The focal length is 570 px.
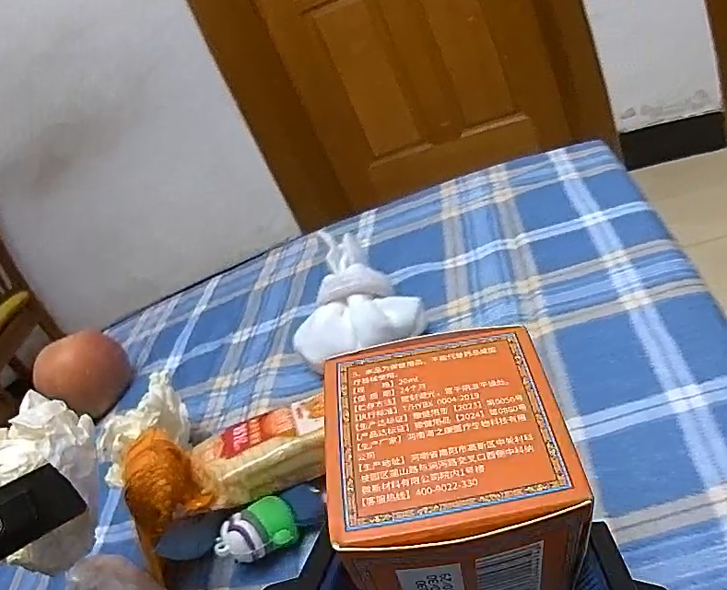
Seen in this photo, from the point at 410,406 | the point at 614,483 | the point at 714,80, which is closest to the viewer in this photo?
the point at 410,406

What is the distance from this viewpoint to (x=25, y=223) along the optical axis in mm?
1761

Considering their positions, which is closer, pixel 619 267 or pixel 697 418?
pixel 697 418

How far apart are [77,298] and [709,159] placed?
2.142m

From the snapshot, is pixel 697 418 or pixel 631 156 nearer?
pixel 697 418

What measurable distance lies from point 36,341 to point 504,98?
191.6cm

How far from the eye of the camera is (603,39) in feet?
4.412

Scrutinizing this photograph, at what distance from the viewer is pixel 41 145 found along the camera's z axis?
1.618m

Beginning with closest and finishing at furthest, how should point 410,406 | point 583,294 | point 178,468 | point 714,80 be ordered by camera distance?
point 410,406 → point 178,468 → point 583,294 → point 714,80

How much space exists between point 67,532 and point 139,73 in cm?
163.2

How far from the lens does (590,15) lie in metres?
1.312

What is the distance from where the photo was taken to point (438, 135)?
1775mm

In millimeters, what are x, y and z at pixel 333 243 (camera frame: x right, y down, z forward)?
(-17, -28, 310)

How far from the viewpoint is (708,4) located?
123.2 centimetres

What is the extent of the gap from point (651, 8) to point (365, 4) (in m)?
0.816

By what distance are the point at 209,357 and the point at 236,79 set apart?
52.37 inches

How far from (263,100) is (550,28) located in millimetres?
841

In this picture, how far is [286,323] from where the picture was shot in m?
0.364

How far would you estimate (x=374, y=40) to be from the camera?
64.32 inches

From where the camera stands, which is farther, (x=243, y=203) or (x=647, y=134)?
(x=243, y=203)

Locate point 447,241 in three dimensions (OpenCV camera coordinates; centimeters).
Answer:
(5.2, -3.4, 35.8)

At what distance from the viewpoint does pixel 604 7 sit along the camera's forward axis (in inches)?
50.96

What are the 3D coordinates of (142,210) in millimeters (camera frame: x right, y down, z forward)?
(-716, -288, 1733)
